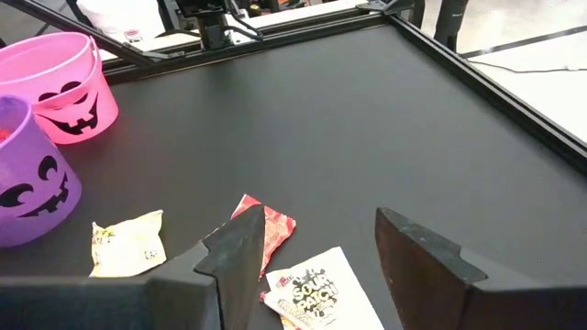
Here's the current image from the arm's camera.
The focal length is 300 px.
**Tell me: the surface at (161,222) or the pale packet at (323,289), which is nearer the camera?**
the pale packet at (323,289)

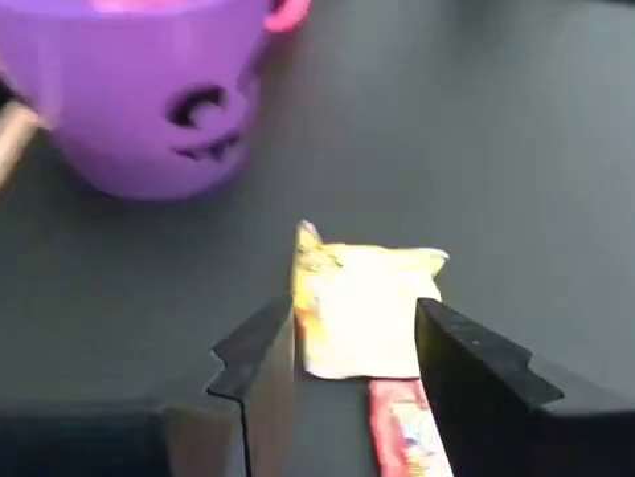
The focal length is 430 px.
**Tell me: the surface at (39,327) or the surface at (310,90), which is nearer the camera?**
the surface at (39,327)

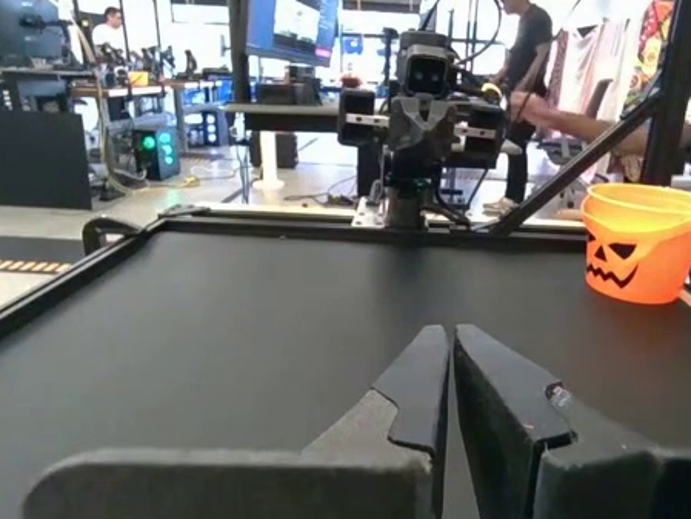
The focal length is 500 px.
**Tell me: the surface at (636,116) or the surface at (219,371), which is nearer the camera?**
the surface at (219,371)

